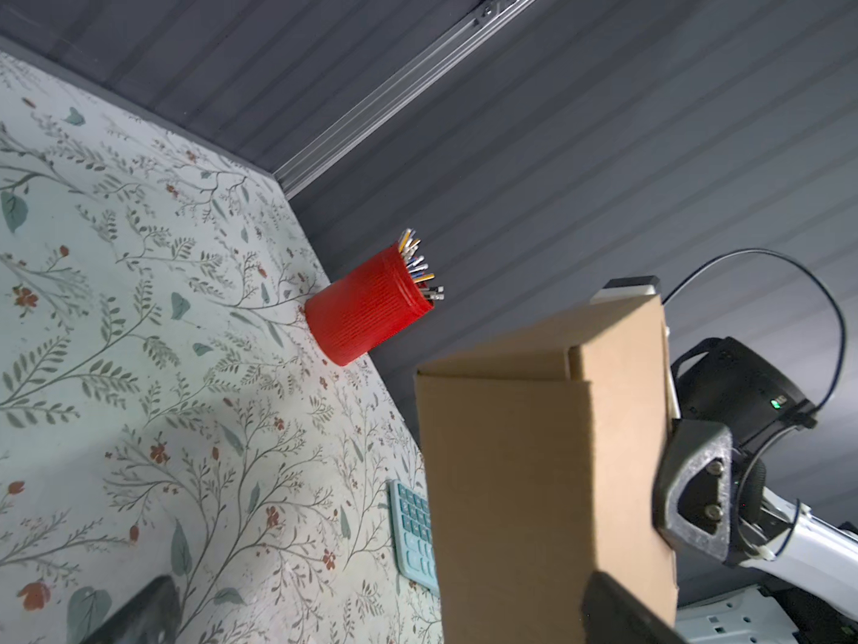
the cardboard at 543,407 vertical alignment error from the tool axis, hand camera:
up by 1.2 in
the cardboard at 543,407 left-right offset relative to the gripper:
right by 1.7 in
depth of the cardboard at 543,407:
4.2 in
